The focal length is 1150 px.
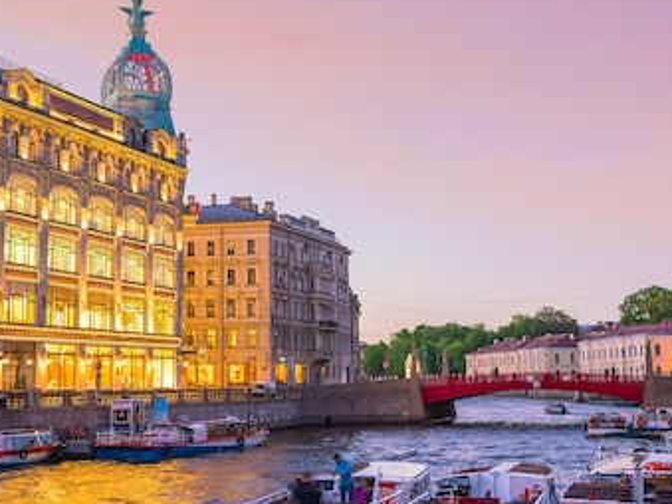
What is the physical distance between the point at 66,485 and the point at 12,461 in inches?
360

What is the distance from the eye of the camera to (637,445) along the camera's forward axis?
240 ft

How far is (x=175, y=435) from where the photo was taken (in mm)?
66983

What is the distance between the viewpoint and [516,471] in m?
33.2

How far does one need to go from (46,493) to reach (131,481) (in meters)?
6.15

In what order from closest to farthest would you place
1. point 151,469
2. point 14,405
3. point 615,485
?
1. point 615,485
2. point 151,469
3. point 14,405

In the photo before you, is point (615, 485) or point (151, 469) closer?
point (615, 485)

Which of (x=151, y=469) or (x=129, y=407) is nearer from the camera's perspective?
(x=151, y=469)

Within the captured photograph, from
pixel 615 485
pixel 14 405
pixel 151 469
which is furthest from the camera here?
pixel 14 405

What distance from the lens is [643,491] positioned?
29.1 metres

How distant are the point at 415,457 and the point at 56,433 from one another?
21570 millimetres

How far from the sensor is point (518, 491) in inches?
1249

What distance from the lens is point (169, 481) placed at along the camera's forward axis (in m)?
51.5

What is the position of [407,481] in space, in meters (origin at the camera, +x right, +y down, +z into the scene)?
(1.92, 6.22, 31.49)

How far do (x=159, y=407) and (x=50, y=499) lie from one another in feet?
110

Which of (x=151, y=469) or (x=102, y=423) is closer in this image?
(x=151, y=469)

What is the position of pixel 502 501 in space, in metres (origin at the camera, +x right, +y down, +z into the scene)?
(4.44, 6.67, 31.23)

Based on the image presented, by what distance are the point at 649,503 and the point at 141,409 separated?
153ft

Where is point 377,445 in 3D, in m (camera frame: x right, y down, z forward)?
(2.74, 12.92, 77.29)

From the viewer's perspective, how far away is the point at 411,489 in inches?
1247

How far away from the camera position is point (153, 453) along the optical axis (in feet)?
211

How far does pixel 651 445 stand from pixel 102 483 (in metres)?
36.1

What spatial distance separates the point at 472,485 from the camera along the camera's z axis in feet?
104
